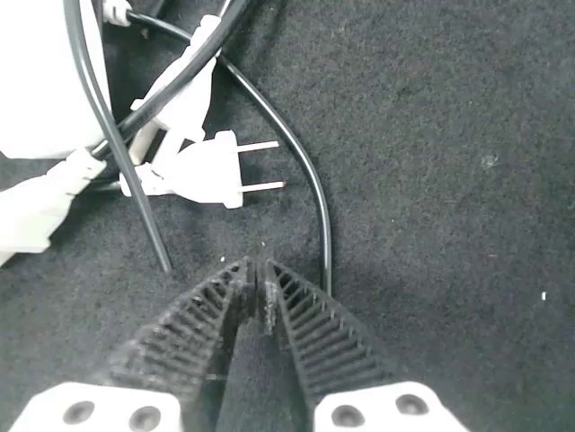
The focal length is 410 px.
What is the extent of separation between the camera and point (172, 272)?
0.134 m

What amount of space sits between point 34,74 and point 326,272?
0.102 m

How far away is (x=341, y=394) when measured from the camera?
75 mm

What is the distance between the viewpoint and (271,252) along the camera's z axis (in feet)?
0.443

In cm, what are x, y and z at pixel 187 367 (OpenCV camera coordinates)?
(-1.9, 3.2, 8.3)

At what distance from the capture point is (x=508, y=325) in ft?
0.437

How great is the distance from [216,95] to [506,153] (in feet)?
0.326

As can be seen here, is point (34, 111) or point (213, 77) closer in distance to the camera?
point (34, 111)

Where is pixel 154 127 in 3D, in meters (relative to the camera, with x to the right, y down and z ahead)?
(-0.042, -0.027, 0.132)

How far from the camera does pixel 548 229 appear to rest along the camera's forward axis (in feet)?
0.445

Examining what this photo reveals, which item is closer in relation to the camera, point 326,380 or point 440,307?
point 326,380

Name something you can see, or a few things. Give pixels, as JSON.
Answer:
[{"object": "curved black cable", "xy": [317, 188]}]

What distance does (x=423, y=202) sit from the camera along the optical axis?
136 millimetres

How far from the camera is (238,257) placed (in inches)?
5.28

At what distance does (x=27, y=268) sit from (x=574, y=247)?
0.589ft

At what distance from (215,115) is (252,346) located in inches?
3.04

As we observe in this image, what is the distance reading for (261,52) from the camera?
0.457ft

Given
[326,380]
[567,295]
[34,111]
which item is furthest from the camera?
[567,295]
